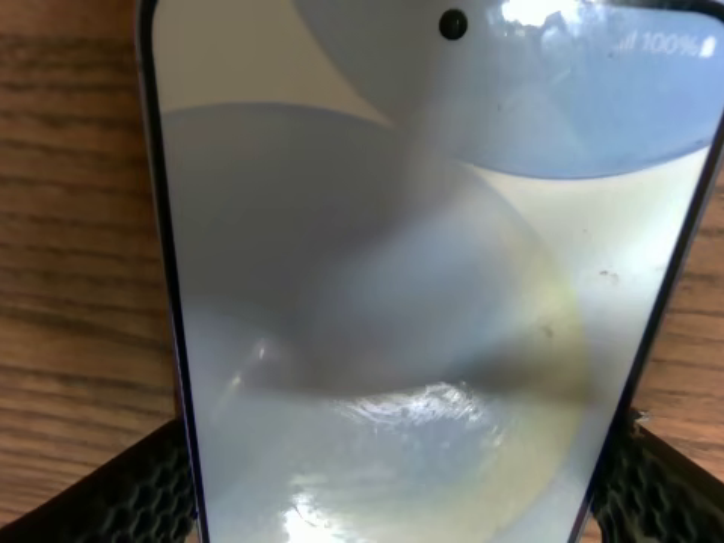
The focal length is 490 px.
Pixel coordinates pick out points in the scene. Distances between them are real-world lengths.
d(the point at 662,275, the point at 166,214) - 7 cm
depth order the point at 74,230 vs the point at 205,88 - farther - the point at 74,230
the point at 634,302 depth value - 7 cm
